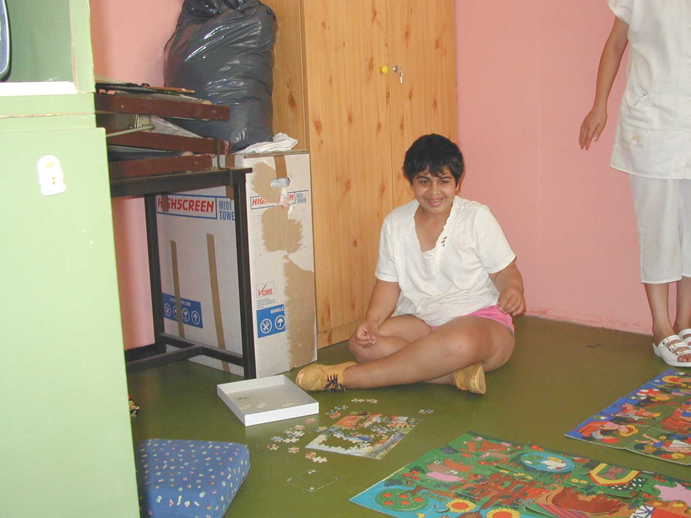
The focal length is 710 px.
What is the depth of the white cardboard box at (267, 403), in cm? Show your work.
Edges: (217, 385), (318, 412)
Physical size ≈ 33.1 cm
Apparent size = sqrt((318 - 217)^2 + (412 - 385)^2) = 105 px
Distance from the camera = focal length * physical size / apparent size = 710 * 33.1 / 105 = 223.8 cm
